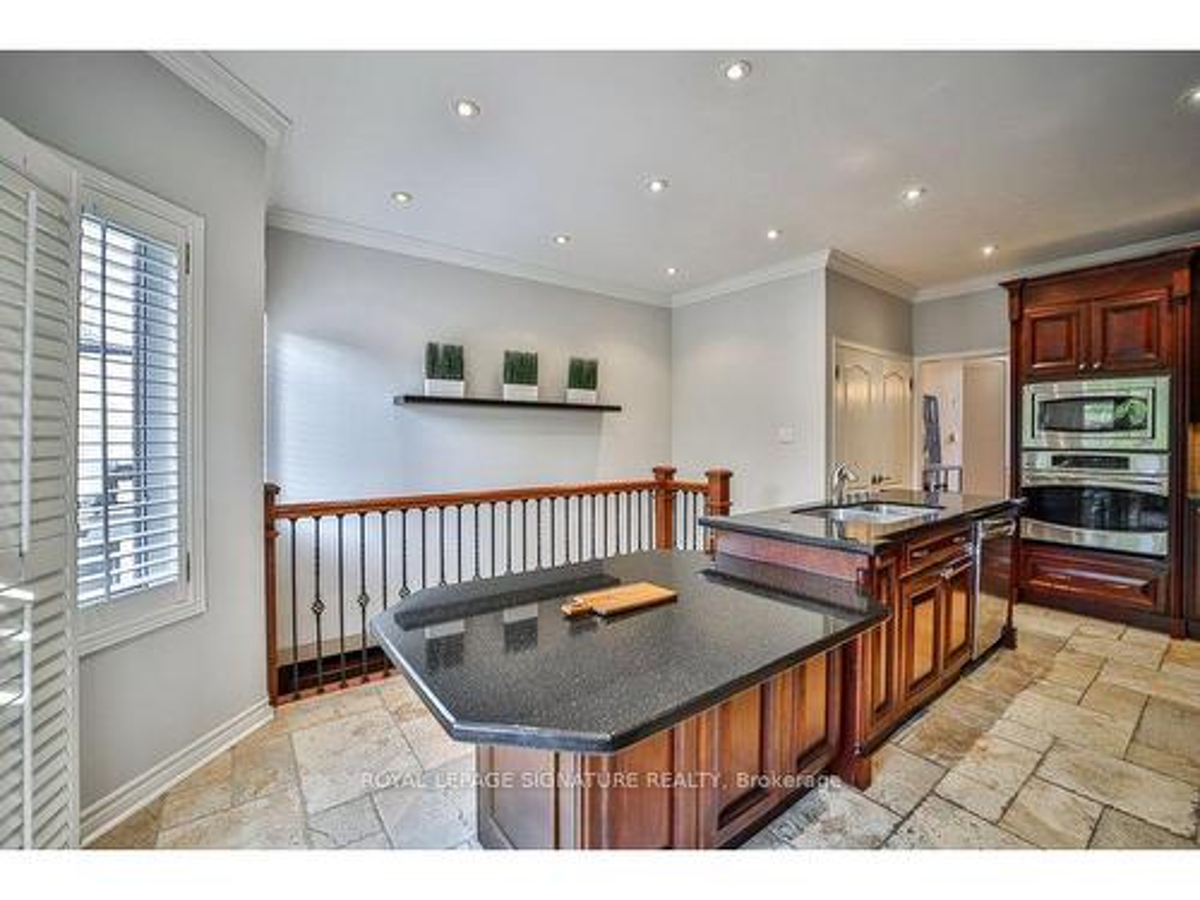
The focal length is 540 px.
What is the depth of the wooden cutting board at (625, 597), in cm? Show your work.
Opposite edges: (562, 612), (670, 588)
True size ≈ 30.2 cm
Size in the image = √((670 − 562)² + (612 − 588)²) = 111 px
Distance from the camera = focal length × true size ÷ size in the image = 540 × 30.2 ÷ 111 = 146.9 cm
